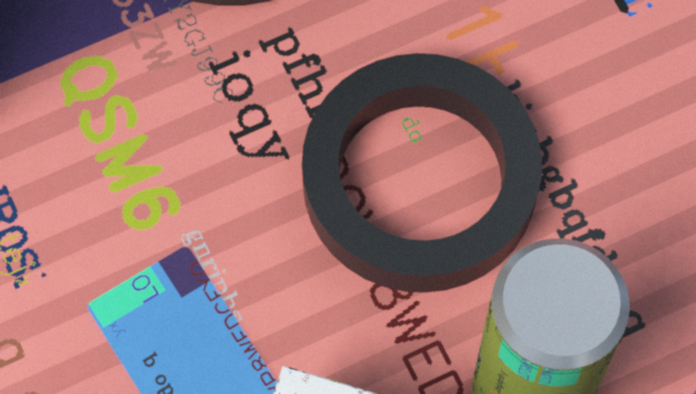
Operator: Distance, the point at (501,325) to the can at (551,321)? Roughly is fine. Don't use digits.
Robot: Two centimetres.
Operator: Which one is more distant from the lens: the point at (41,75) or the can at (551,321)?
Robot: The point at (41,75).
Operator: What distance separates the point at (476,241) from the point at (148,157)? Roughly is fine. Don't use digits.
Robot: Sixteen centimetres.
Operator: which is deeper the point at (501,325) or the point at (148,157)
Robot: The point at (148,157).
